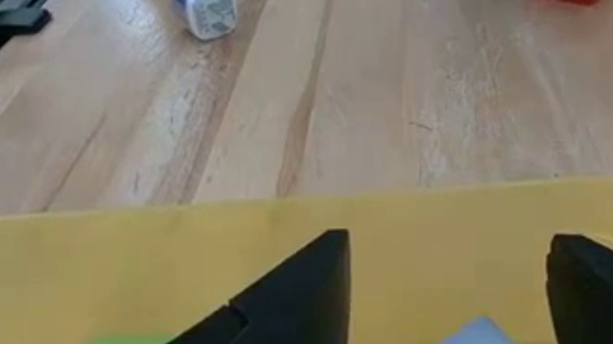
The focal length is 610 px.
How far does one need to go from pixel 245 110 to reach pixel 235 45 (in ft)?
0.232

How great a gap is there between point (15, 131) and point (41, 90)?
0.125ft

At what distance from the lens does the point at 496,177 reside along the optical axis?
24.6 cm

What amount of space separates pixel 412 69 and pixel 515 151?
0.277 feet

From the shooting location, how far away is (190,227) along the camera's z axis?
0.181 m

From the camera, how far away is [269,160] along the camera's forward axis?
28.7 centimetres

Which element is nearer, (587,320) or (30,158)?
(587,320)

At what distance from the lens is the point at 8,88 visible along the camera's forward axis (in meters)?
0.389

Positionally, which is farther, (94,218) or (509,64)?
(509,64)

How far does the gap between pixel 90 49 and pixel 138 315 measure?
0.250m

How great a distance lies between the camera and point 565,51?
298mm

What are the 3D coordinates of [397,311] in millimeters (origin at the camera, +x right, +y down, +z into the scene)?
(29, 44, 190)

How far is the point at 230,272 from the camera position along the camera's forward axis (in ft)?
0.620

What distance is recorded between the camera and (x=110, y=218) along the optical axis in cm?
18.4

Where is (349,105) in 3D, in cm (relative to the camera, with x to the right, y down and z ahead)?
(2.2, -3.4, 30.5)

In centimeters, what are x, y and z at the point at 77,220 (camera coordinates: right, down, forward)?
(-6.6, 1.4, 18.6)

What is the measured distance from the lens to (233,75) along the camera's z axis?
34.8 cm

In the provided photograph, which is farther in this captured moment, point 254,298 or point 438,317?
point 438,317

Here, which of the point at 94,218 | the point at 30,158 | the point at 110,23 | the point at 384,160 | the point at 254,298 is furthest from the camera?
the point at 110,23

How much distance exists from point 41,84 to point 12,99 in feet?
0.060

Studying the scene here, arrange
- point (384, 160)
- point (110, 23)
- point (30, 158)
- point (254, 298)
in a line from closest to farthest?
point (254, 298)
point (384, 160)
point (30, 158)
point (110, 23)

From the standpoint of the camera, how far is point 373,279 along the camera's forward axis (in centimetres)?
18.3

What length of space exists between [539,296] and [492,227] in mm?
32
